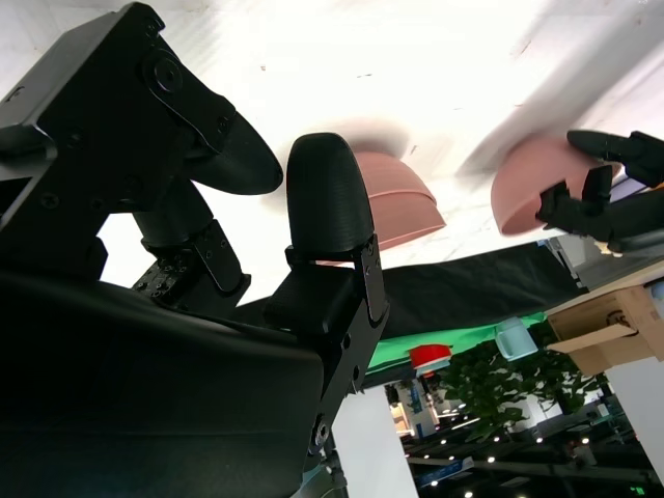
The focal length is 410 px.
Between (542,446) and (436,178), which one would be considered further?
(542,446)

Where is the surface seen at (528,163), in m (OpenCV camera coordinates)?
(0.179, -0.082, 0.376)

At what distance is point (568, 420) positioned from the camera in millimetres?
4927

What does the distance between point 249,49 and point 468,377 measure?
4.278 meters

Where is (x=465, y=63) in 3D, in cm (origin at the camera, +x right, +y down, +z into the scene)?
(9.1, -13.1, 28.3)

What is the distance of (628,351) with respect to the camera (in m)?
1.931

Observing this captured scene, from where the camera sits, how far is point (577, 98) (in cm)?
37.0

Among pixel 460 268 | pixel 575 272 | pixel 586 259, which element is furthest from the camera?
pixel 586 259

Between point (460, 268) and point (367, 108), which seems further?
point (460, 268)

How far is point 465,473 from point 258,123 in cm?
648.9

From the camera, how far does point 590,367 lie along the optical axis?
2072 mm

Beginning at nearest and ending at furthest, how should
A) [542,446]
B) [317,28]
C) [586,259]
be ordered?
[317,28], [586,259], [542,446]

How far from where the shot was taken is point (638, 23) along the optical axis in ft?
0.983

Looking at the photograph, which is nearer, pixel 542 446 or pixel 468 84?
pixel 468 84

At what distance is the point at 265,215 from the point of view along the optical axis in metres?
0.391

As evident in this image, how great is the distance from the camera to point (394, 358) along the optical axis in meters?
0.962

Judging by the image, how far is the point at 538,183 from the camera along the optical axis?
0.361m

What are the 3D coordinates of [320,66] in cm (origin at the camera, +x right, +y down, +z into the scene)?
(-0.9, -11.2, 24.7)

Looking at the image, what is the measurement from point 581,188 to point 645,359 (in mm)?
2340

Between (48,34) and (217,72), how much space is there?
0.078 metres

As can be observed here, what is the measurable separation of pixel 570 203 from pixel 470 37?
6.60 inches

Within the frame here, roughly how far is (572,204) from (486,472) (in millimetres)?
6287

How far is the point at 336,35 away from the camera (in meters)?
0.229
